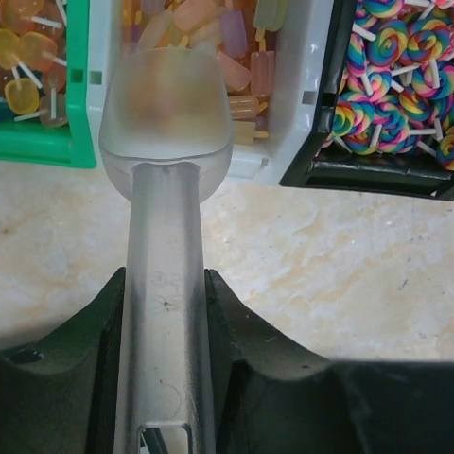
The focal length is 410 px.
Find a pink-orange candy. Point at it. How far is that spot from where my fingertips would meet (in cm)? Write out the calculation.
Where the fingertips would meet: pixel (168, 280), depth ≈ 14.9 cm
Pink-orange candy: pixel (37, 47), depth ≈ 24.8 cm
Ahead = object depth − fingertip depth = 24.8 − 14.9 = 9.9 cm
Right of the fingertips ≈ -8.0 cm
Down from the fingertips ≈ -12.9 cm
Distance = √(ahead² + right² + down²) = √(9.9² + (-8.0)² + (-12.9)²) = 18.1 cm
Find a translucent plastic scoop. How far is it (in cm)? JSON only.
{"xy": [165, 128], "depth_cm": 15.3}
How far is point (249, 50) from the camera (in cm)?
25.9
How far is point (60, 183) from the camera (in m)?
0.307
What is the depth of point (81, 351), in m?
0.078
